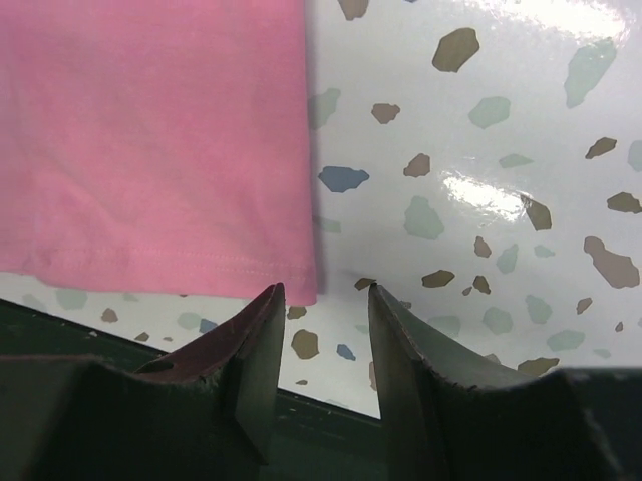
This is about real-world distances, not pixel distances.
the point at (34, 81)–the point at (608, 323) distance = 26 cm
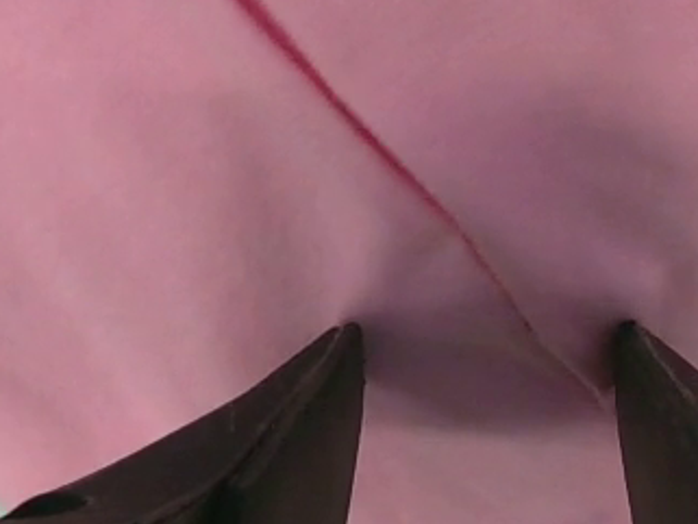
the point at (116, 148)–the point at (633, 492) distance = 10 cm
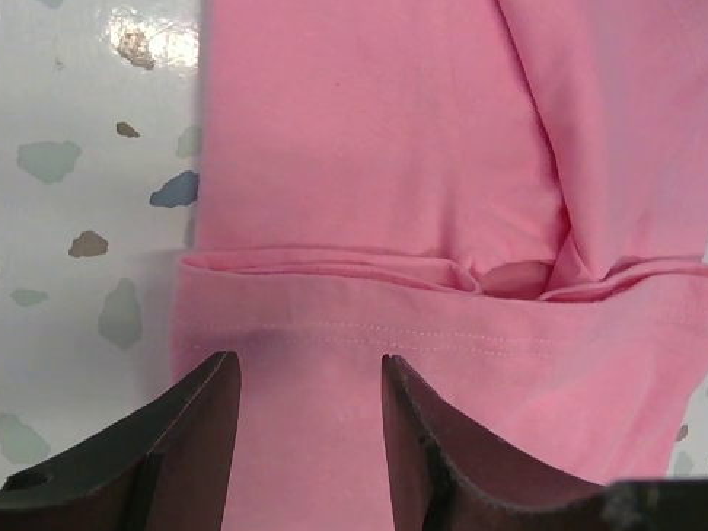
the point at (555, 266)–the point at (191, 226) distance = 14 cm
